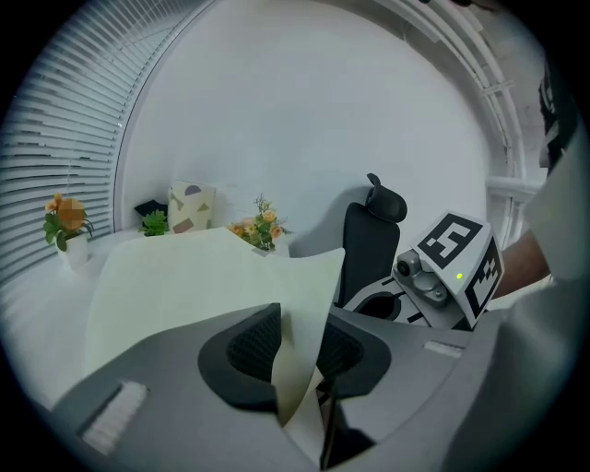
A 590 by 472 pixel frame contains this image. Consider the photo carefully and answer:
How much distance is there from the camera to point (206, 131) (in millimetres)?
445

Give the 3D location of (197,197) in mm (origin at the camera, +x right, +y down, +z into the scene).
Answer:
(-330, -129, 412)

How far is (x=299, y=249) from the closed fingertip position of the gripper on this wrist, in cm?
53.6

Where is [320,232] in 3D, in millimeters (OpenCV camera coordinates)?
(121, -11, 634)

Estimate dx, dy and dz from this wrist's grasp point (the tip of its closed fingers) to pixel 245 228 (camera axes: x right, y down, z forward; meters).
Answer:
(-0.144, -0.073, 0.267)

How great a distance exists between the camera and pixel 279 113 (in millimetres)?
466

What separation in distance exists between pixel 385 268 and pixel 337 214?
346mm

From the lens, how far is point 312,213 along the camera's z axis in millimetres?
608

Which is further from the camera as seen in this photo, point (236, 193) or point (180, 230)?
point (236, 193)

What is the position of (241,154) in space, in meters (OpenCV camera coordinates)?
(-0.214, -0.332, 0.504)

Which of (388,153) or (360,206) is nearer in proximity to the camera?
(360,206)

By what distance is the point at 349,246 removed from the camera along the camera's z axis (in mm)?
461

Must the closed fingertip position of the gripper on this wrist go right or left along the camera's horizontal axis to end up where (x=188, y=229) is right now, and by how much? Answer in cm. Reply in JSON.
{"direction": "left", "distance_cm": 38.0}

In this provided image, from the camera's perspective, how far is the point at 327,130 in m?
0.507

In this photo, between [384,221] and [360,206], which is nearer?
[360,206]

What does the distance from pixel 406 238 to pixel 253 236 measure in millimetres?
808

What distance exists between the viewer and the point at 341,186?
0.584m

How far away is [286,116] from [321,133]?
0.163m

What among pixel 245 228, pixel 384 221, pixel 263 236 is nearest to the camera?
pixel 245 228

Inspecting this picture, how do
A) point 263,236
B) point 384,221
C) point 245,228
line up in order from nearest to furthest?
point 245,228 → point 263,236 → point 384,221

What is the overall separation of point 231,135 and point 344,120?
19.31 inches

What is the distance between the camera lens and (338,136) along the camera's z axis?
1.702 ft

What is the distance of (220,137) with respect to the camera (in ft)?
1.529

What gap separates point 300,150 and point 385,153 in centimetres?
42.2

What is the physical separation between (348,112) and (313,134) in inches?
8.16

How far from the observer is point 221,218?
57.0 cm

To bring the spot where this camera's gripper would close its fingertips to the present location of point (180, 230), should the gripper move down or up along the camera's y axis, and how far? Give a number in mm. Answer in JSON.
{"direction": "up", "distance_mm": 68}
